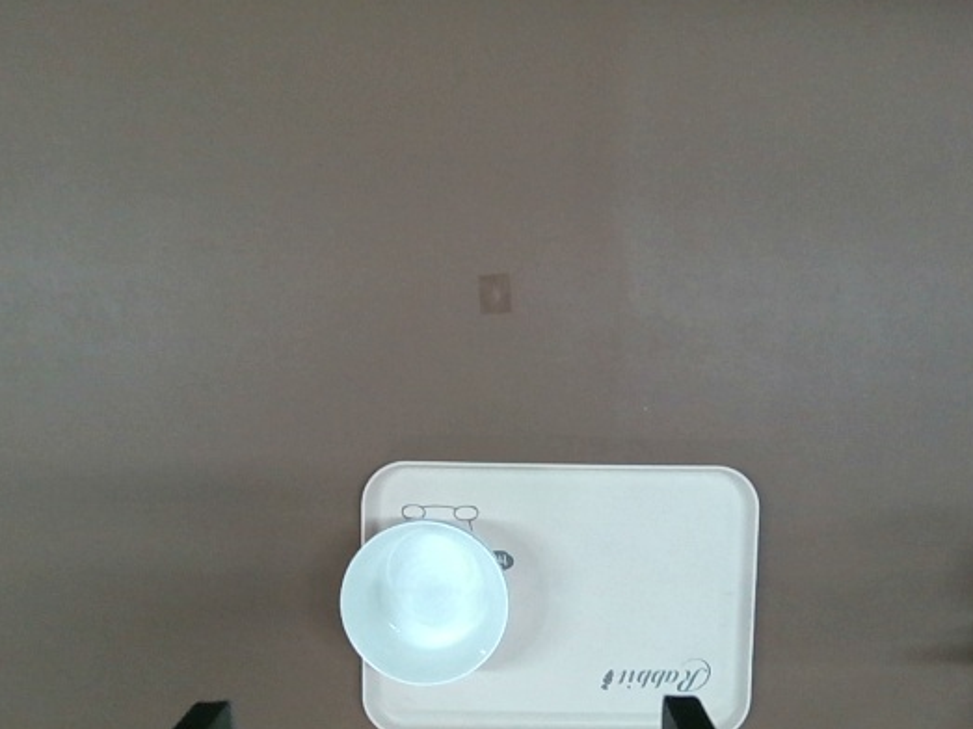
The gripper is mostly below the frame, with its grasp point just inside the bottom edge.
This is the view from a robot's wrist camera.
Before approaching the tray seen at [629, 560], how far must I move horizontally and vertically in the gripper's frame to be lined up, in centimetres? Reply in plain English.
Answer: You'd move 11.3 centimetres right and 6.7 centimetres down.
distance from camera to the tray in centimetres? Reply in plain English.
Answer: 56.3 centimetres from the camera.
